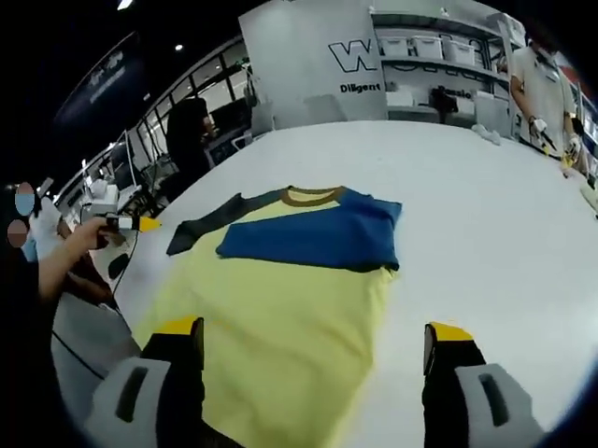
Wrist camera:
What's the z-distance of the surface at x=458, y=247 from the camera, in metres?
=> ~0.220m
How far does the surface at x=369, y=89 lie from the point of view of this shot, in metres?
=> ~1.928m
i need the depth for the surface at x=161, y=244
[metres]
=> ~0.407m
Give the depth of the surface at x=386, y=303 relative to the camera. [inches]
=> ~7.7in
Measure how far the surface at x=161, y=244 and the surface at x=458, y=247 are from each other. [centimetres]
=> ~62.4cm
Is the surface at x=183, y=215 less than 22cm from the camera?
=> Nope
